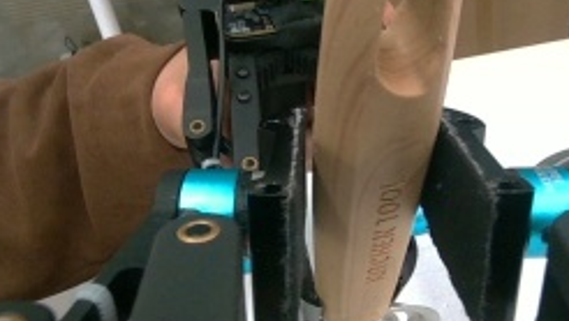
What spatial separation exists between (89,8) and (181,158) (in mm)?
2418

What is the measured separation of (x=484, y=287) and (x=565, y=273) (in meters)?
0.016

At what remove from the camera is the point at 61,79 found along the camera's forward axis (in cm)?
28.0

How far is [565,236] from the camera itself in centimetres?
6.7

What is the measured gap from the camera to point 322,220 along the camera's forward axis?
0.102 metres

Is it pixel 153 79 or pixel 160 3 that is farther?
pixel 160 3

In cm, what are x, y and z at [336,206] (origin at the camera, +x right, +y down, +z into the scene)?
(1.0, 0.9, 9.5)

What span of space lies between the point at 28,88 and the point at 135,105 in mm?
75

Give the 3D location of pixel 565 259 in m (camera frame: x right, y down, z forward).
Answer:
(0.037, 0.013, 0.064)

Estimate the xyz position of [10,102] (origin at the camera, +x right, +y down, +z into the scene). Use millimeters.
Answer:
(-154, -33, 291)

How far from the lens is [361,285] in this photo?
0.369 ft

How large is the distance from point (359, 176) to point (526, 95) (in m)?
0.429

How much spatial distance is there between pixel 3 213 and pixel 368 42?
28.3 centimetres

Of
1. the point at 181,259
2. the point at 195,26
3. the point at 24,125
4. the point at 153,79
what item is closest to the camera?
the point at 181,259

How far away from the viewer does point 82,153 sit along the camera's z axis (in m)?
0.274

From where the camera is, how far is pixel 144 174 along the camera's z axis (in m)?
0.273

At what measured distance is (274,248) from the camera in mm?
78

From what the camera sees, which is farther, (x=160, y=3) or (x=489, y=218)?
(x=160, y=3)

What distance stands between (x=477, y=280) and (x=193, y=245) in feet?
0.147

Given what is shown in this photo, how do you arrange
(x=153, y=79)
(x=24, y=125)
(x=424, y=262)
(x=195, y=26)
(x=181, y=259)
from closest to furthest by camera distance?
(x=181, y=259) < (x=195, y=26) < (x=153, y=79) < (x=24, y=125) < (x=424, y=262)

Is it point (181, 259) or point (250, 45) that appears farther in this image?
point (250, 45)

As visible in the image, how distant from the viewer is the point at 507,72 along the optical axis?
1.658ft

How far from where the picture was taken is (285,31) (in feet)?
0.604
